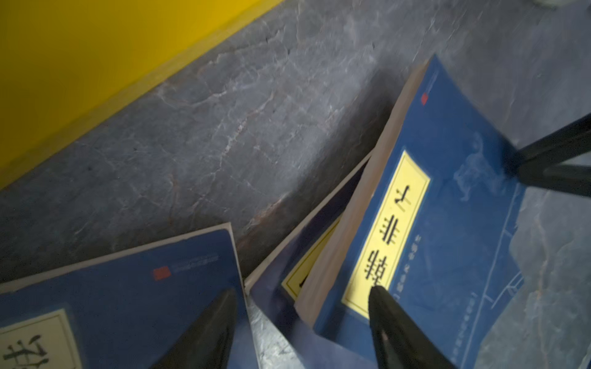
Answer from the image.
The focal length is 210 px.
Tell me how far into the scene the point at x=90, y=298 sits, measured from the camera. Roughly 97 millimetres.
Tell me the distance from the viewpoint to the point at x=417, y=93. Estimated at 140 millimetres.
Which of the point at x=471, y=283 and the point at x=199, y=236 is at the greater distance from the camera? The point at x=471, y=283 is more distant.
